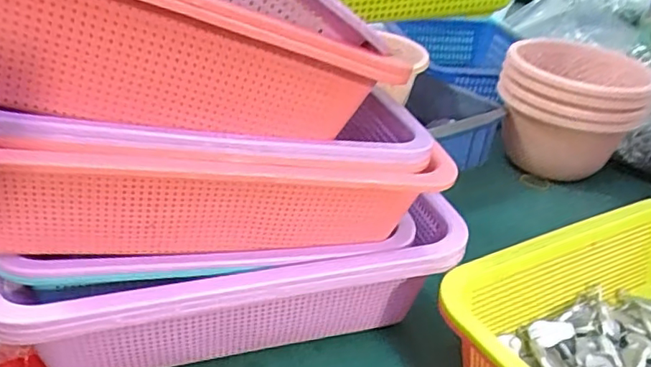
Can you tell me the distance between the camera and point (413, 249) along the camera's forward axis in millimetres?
363

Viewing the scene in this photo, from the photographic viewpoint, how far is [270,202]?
324mm

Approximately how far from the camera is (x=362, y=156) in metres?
0.32

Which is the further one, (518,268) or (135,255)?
(518,268)

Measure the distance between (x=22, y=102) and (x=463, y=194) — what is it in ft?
1.49

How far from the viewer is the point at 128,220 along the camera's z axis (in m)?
0.31

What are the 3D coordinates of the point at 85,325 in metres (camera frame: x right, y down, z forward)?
(-0.127, 0.076, 0.297)

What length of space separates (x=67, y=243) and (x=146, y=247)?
0.04 meters

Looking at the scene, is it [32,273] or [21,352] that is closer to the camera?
[32,273]

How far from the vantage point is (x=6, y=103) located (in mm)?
260

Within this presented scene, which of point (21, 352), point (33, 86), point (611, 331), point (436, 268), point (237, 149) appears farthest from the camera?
point (21, 352)

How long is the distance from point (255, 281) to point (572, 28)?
704 millimetres

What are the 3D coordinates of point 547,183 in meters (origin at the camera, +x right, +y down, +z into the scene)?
(0.251, 0.000, 0.656)

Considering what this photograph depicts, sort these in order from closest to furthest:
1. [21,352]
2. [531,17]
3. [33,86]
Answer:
[33,86] → [21,352] → [531,17]

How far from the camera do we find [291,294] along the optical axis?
0.34m

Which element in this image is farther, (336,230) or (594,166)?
(594,166)

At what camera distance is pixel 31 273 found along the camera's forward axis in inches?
12.15

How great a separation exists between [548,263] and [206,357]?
0.25m

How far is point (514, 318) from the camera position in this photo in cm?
40.1

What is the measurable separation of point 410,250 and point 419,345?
0.311 feet

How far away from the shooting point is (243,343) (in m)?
0.38

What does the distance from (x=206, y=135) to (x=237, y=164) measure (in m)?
0.02

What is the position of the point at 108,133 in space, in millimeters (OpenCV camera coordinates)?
(-104, -24, 268)
